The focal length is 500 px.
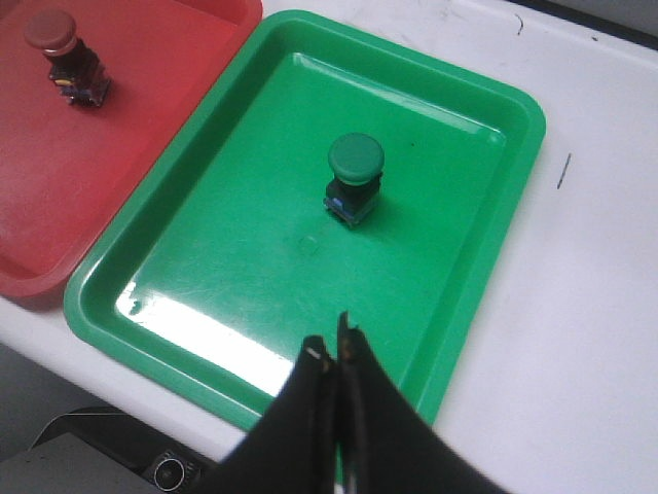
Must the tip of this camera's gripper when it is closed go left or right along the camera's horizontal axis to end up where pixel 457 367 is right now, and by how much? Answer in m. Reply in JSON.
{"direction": "right", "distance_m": 0.089}

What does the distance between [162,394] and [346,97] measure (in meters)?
0.287

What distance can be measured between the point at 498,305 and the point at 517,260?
0.133 feet

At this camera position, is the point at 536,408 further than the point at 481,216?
No

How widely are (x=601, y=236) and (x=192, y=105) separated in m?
0.342

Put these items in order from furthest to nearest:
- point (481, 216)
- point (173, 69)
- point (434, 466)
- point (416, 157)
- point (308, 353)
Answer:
point (173, 69) > point (416, 157) > point (481, 216) > point (308, 353) > point (434, 466)

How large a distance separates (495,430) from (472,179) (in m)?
0.193

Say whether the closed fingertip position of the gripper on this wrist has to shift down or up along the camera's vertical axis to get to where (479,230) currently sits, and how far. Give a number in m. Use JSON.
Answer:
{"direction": "up", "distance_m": 0.036}

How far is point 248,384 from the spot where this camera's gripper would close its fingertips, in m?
0.249

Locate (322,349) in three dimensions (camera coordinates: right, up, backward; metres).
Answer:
(-0.001, -0.024, -0.105)

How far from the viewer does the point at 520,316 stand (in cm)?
37.3

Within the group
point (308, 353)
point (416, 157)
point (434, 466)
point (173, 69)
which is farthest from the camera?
point (173, 69)

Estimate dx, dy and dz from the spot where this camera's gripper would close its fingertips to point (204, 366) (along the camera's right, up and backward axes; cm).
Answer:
(-8.7, -5.9, -23.6)

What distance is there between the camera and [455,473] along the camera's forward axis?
6.3 centimetres

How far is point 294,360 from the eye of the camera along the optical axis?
1.167 ft

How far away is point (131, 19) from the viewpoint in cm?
48.7

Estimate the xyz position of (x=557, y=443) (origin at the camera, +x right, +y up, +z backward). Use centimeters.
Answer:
(15.3, -13.7, -33.7)

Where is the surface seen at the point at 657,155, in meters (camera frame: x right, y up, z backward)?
(0.281, 0.067, -0.433)

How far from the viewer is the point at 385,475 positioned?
63mm

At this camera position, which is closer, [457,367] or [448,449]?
[448,449]

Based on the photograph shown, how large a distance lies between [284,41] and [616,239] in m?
0.326

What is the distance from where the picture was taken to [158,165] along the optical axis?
0.388 metres

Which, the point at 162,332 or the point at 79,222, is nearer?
the point at 162,332

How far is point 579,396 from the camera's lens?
35.0 centimetres

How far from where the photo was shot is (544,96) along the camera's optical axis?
1.504 ft

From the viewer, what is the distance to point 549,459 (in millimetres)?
333

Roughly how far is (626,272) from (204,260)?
1.055 feet
